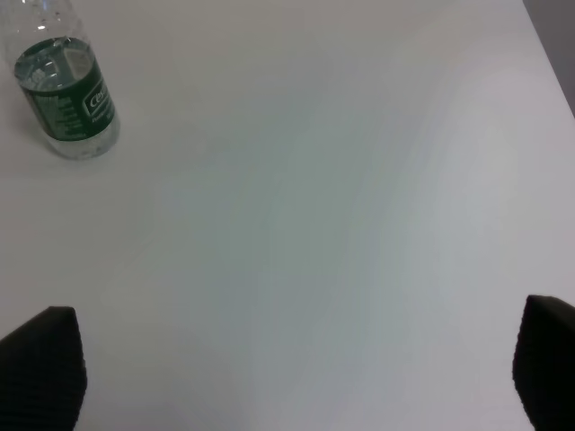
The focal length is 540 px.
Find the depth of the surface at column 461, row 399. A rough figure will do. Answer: approximately 0.33 m
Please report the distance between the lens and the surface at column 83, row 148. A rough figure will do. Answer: approximately 0.43 m
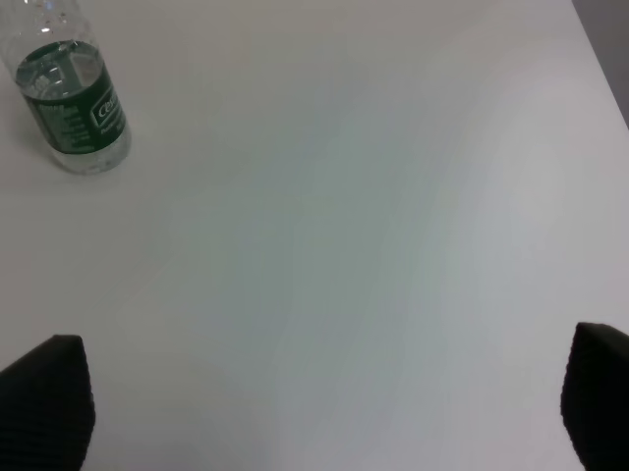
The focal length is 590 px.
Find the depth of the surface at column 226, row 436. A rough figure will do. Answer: approximately 0.33 m
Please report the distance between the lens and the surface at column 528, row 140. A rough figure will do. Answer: approximately 0.47 m
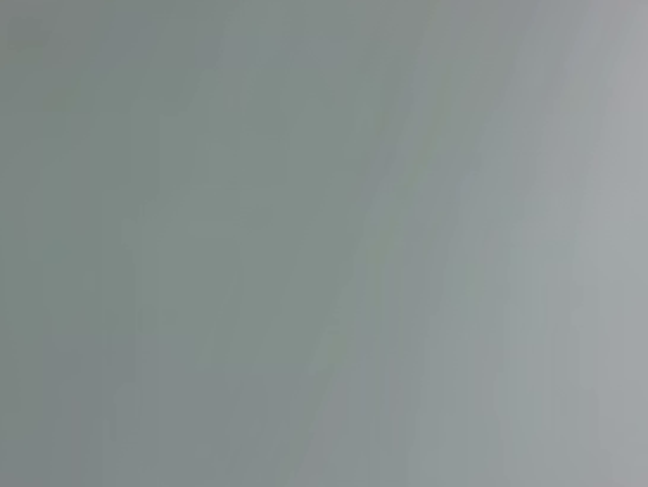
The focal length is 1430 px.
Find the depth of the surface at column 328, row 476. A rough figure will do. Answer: approximately 0.37 m
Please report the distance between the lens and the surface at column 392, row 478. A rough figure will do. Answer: approximately 0.37 m
